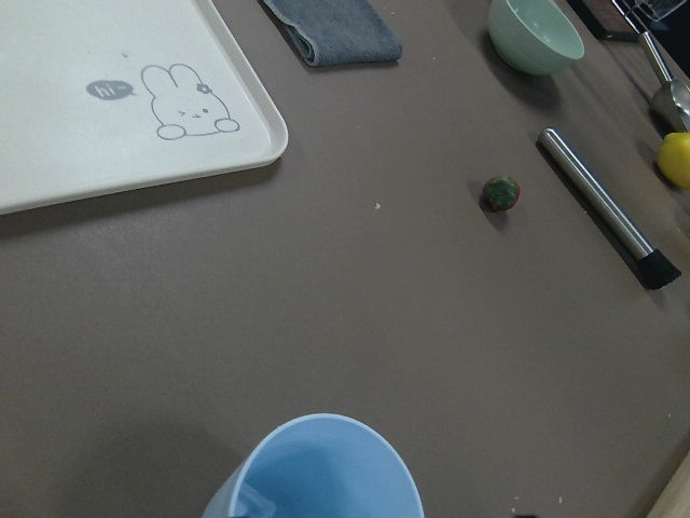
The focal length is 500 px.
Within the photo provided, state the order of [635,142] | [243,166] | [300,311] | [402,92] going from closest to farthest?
1. [300,311]
2. [243,166]
3. [402,92]
4. [635,142]

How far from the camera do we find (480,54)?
60.3 centimetres

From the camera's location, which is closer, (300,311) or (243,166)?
(300,311)

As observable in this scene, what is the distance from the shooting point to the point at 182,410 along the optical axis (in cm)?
24.7

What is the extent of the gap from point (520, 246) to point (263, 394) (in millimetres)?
285

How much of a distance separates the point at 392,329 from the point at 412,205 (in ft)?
0.386

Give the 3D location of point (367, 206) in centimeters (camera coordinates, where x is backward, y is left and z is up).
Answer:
(-38.1, -1.6, 4.2)

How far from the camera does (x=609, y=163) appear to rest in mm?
633

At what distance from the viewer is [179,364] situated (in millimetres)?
257

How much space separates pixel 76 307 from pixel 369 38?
14.38 inches

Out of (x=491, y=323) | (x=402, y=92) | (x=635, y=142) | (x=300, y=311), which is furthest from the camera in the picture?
(x=635, y=142)

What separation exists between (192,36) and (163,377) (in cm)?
26.1

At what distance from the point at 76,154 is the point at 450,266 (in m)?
0.267

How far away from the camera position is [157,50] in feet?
1.159

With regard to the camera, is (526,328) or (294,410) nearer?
(294,410)

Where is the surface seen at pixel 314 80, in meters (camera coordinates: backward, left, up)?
(-0.424, 0.027, 0.153)

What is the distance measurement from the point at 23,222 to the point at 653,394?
495 mm

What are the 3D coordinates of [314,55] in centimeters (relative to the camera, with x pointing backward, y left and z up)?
(-42.5, 2.7, 17.5)

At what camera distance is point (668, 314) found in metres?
0.523

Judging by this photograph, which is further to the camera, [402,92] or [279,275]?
[402,92]

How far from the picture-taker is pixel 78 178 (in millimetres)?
278

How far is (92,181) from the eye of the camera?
0.281 m

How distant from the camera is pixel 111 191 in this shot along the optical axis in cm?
28.3
